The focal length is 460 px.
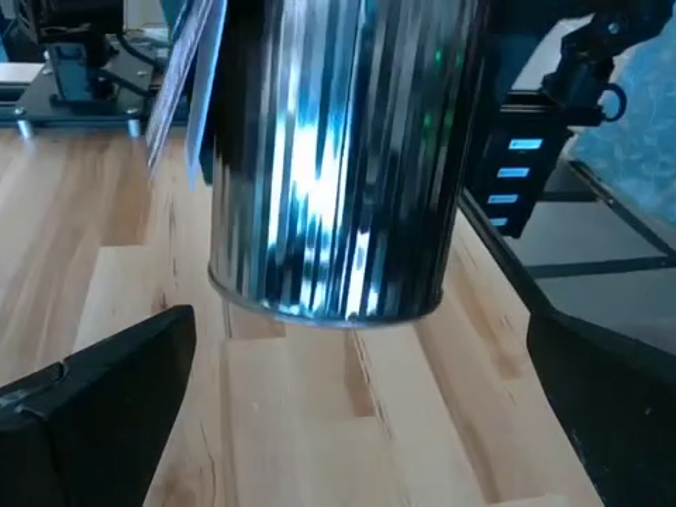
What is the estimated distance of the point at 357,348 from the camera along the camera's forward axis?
11.86 inches

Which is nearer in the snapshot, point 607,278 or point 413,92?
point 413,92

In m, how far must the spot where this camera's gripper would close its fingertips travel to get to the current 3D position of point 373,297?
0.014

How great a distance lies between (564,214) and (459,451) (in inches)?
80.71

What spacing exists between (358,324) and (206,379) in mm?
182

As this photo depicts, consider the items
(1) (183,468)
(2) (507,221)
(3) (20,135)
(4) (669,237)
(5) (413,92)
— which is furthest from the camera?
(4) (669,237)

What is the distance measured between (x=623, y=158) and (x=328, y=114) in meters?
2.580

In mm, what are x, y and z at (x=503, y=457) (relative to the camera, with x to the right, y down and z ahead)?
(92, 114, 255)

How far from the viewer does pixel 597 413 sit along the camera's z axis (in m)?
0.085

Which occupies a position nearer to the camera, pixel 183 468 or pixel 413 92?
pixel 413 92

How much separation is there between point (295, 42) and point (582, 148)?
2.711 meters

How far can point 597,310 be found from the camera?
5.270ft

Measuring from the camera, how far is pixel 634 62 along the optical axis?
83.37 inches

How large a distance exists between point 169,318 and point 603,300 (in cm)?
184.3

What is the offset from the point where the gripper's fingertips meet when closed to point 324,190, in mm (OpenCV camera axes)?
(-10, -35, 0)

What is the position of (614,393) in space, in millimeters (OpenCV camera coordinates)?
(48, 25, 81)

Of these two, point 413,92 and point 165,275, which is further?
point 165,275

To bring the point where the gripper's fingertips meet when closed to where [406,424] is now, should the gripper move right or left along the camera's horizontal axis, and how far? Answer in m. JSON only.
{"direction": "right", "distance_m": 0.033}

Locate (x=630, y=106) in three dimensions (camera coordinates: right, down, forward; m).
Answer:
(1.371, -0.692, 2.177)

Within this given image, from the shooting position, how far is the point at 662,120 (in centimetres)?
205.4

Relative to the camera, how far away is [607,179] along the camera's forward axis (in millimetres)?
2326

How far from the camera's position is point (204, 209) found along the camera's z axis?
15.69 inches

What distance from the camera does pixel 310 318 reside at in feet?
0.387

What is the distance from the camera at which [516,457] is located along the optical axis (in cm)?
25.6

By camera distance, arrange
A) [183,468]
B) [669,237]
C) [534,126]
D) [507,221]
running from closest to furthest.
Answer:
[183,468] → [534,126] → [507,221] → [669,237]

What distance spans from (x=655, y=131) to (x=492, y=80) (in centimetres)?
244.4

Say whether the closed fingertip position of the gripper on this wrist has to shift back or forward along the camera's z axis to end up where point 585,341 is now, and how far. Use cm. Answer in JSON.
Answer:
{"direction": "back", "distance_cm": 2.1}
